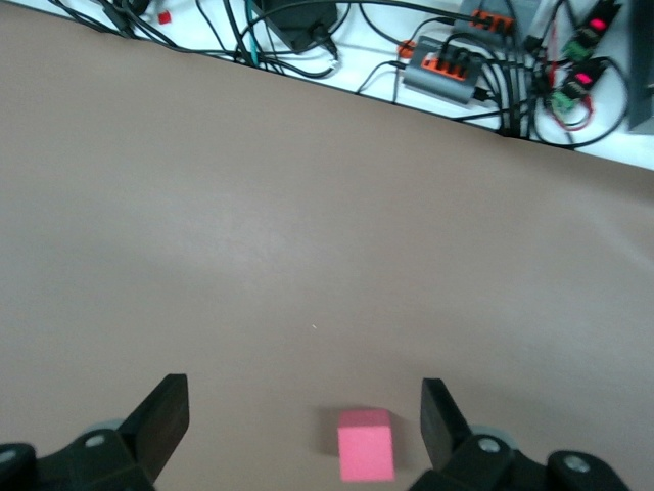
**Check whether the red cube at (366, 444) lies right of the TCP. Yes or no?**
yes

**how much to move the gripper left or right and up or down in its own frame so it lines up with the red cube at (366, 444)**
right by 5.1 cm / down by 18.2 cm

